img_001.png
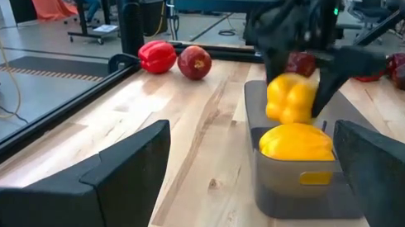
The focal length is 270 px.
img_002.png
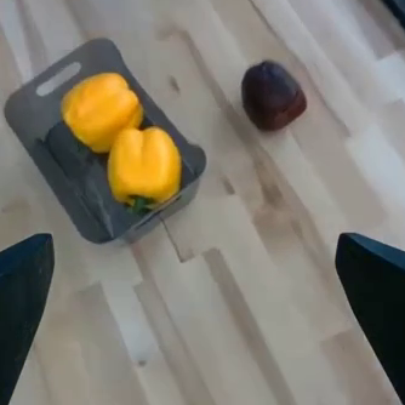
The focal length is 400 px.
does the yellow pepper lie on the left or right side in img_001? Right
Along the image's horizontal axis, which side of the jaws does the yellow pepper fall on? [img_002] Left
